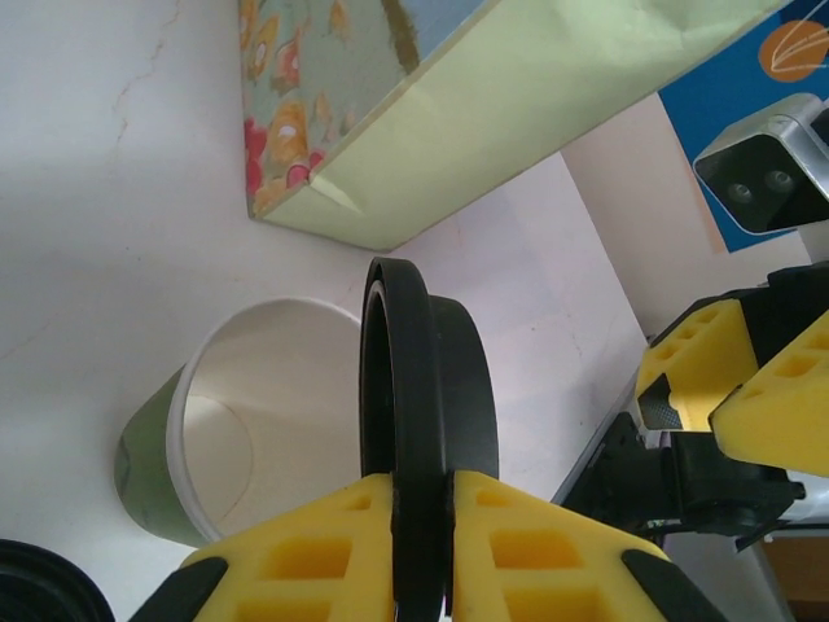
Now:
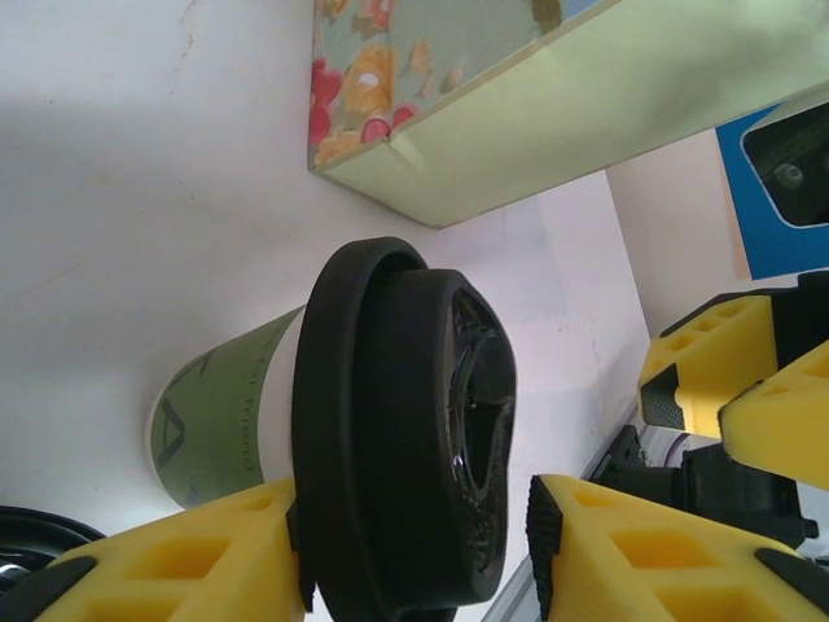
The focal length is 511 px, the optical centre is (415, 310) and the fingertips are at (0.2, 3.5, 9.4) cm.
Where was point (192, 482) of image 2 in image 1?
[143, 508]
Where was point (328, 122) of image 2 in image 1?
[260, 173]
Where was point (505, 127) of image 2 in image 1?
[406, 156]
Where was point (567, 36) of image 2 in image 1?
[428, 74]
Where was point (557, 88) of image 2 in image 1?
[438, 118]
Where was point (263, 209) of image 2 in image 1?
[208, 259]
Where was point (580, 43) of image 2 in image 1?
[442, 78]
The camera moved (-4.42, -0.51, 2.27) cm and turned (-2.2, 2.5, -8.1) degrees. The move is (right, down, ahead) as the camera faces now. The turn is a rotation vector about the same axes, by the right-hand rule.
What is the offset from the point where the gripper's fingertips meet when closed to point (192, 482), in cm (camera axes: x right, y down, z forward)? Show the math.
Match in image 1: (143, 508)
Lens distortion: small
With the camera's turn undone = (143, 508) rotated by (2.2, -2.5, 8.1) degrees = (93, 448)
Shift in x = 93 - 192 = -99 px
Pixels from centre = 93 - 415 = -322 px
Depth = (focal length · move right - pixels from centre · move ahead) / shift = (511 · (-4.42) - (-322) · 2.27) / (-99) = (-2258.62 - (-730.94)) / (-99) = -1527.68 / (-99) = 15.4 cm
Right of the camera = (x - centre x) · depth / focal length = (192 - 415) · 15.4 / 511 = -6.7 cm
Down from the camera = (y - centre y) · depth / focal length = (482 - 310) · 15.4 / 511 = 5.2 cm
Offset = (right, down, depth) - fingertips = (-6.7, 5.2, 15.4) - (0.2, 3.5, 9.4) = (-6.9, 1.7, 6.0) cm
Between the fingers? no
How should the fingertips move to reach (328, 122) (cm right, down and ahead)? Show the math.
Match in image 1: (260, 173)
Lens distortion: small
With the camera's turn undone = (260, 173) rotated by (2.2, -2.5, 8.1) degrees = (256, 127)
Shift in x = 256 - 328 = -72 px
Pixels from centre = 256 - 415 = -159 px
Depth = (focal length · move right - pixels from centre · move ahead) / shift = (511 · (-4.42) - (-159) · 2.27) / (-72) = (-2258.62 - (-360.93)) / (-72) = -1897.69 / (-72) = 26.4 cm
Right of the camera = (x - centre x) · depth / focal length = (328 - 415) · 26.4 / 511 = -4.5 cm
Down from the camera = (y - centre y) · depth / focal length = (122 - 310) · 26.4 / 511 = -9.7 cm
Offset = (right, down, depth) - fingertips = (-4.5, -9.7, 26.4) - (0.2, 3.5, 9.4) = (-4.7, -13.2, 17.0) cm
Between the fingers? no
